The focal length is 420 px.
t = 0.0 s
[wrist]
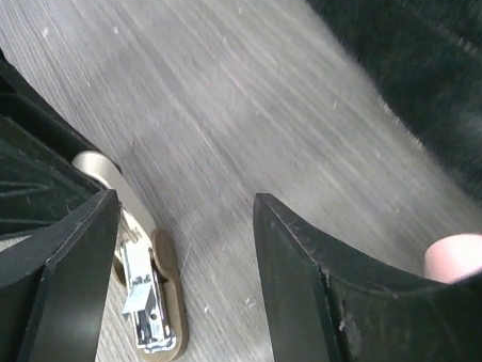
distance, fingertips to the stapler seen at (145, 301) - 8.6 centimetres
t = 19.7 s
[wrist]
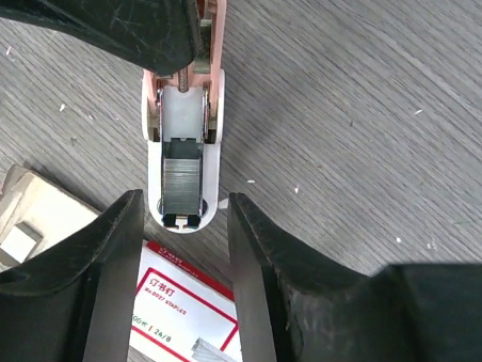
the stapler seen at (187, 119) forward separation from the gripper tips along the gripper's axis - 1.5 centimetres
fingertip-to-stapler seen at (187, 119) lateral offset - right: 0.1 centimetres
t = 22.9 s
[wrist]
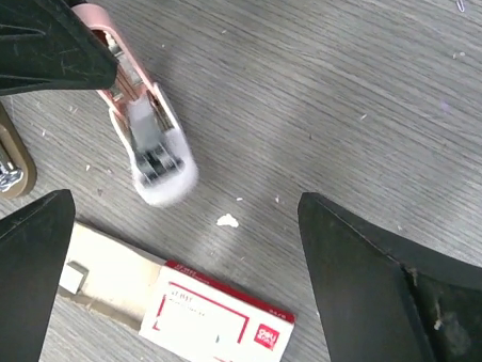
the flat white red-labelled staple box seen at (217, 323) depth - 20.1 centimetres
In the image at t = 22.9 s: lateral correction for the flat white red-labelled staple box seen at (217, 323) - right
